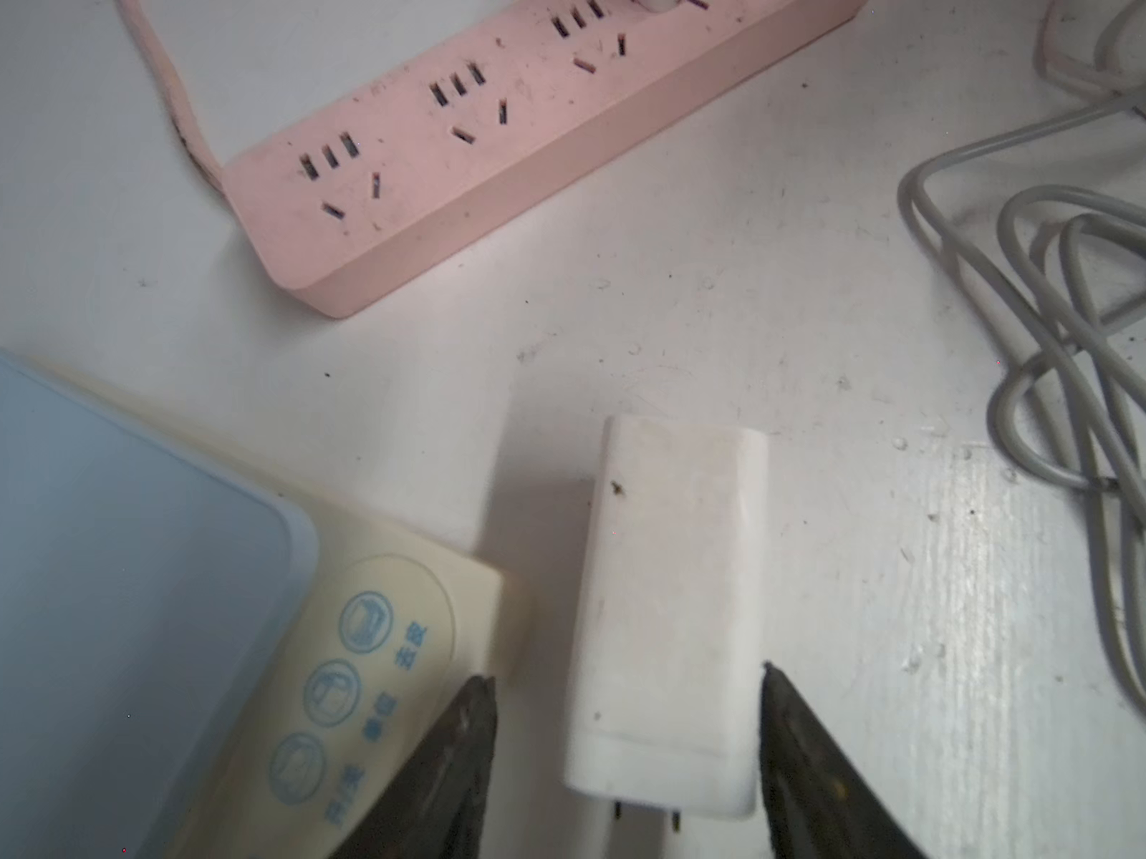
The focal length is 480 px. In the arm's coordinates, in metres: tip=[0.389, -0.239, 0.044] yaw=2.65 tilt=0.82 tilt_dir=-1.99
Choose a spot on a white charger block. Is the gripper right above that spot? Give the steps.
White charger block: pixel (670, 595)
Going straight down, the gripper lands at: (619, 693)
Offset right in the picture ≈ 0.010 m
Offset up in the picture ≈ 0.017 m
Picture right, in the arm's axes = (cos(yaw), sin(yaw)) = (cos(2.65), sin(2.65)) = (-0.882, 0.472)
Picture up, in the arm's axes = (-sin(yaw), cos(yaw)) = (-0.472, -0.882)
Move = offset right × picture right + offset up × picture up = 0.010 × (-0.882, 0.472) + 0.017 × (-0.472, -0.882) = (-0.017, -0.010) m
New position = tip + move = (0.389, -0.239) + (-0.017, -0.010) = (0.372, -0.249) m
Length of the move = √((-0.017)² + (-0.010)²) = 0.01972 m
Lined up (within 0.02 m)? 0.01972 < 0.02, so yes
